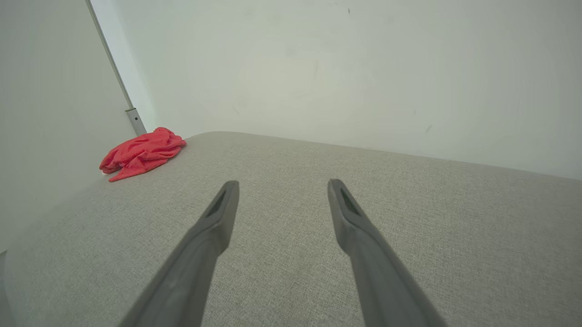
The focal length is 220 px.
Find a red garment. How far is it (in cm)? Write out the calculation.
Position in the image: (144, 152)
Opposite edges: (103, 171), (180, 137)
Apparent size = √((180 - 103)² + (171 - 137)²) = 84 px
Actual size ≈ 17.8 cm
Depth = focal length × actual size / apparent size = 220 × 17.8 / 84 = 46.6 cm
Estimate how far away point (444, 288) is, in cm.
17.3
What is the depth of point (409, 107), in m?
0.487
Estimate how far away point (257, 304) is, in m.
0.187
